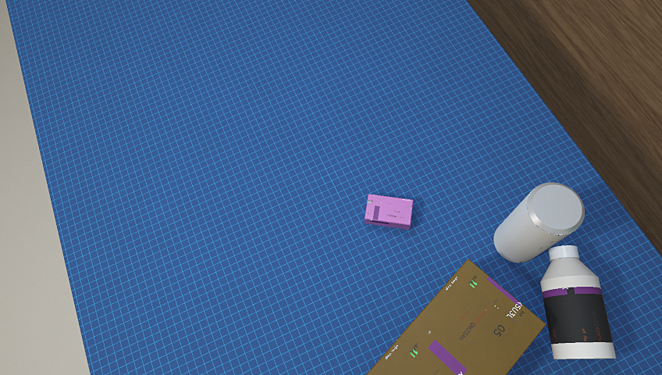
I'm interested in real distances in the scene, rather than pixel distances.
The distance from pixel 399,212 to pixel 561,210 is 0.19 metres.
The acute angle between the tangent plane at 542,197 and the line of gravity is 90 deg.
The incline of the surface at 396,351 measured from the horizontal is 0 deg.
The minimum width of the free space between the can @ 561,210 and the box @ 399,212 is 0.10 metres.
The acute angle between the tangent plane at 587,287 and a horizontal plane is 11 deg.
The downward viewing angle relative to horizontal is 68 deg.
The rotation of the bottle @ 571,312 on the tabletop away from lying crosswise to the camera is 90 deg.
